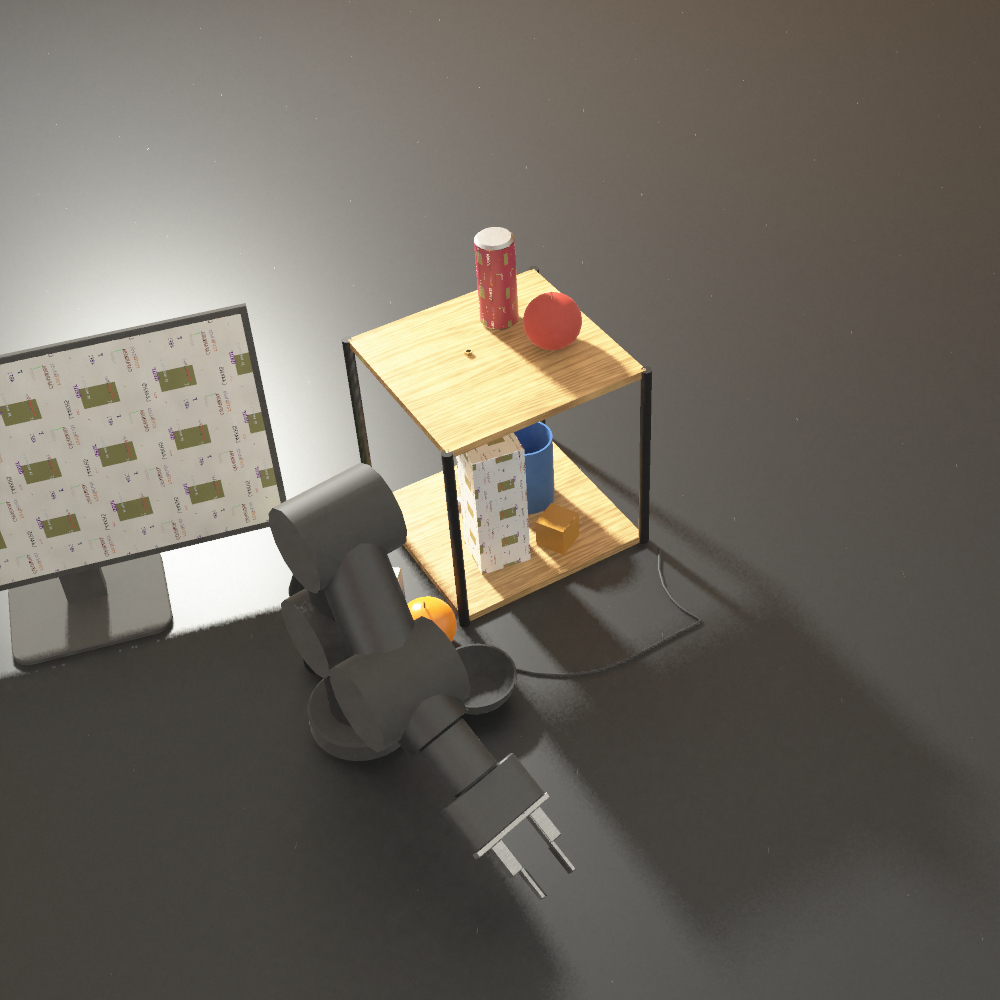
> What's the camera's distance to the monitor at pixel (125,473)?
194 cm
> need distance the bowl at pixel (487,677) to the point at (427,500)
35 cm
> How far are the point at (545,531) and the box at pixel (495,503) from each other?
12 cm
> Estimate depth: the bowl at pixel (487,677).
194 cm
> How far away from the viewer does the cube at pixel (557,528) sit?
207 cm
